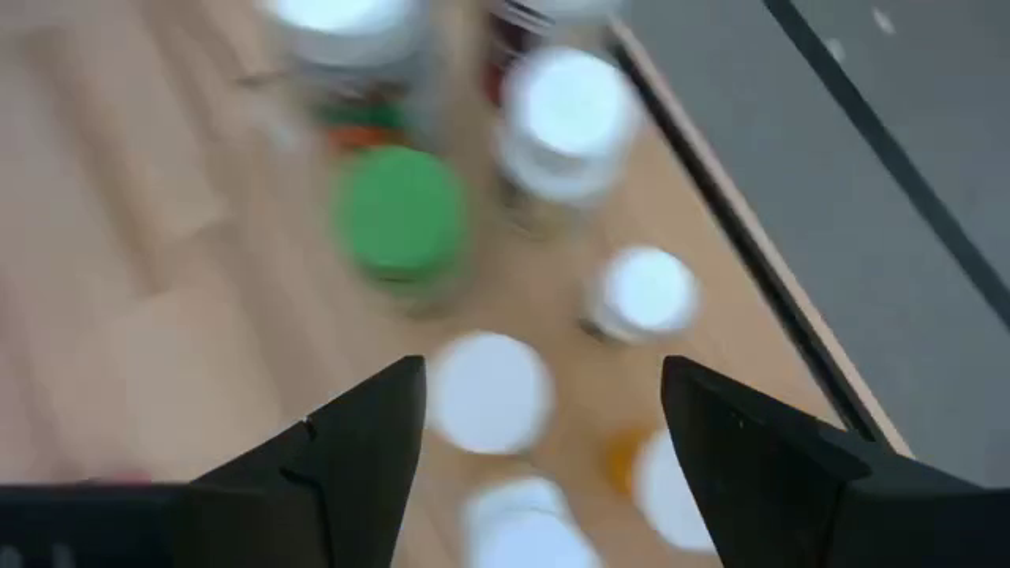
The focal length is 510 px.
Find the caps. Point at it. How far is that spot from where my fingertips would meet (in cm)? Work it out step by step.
Where the fingertips would meet: pixel (551, 374), depth ≈ 10.9 cm
Caps: pixel (403, 213), depth ≈ 17.2 cm
Forward = object depth − fingertip depth = 17.2 − 10.9 = 6.3 cm
Right of the fingertips ≈ -4.4 cm
Down from the fingertips ≈ -4.3 cm
Distance = √(forward² + right² + down²) = √(6.3² + (-4.4)² + (-4.3)²) = 8.8 cm
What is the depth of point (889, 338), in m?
1.081
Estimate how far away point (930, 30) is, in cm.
130.9
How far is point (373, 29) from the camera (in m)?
0.169
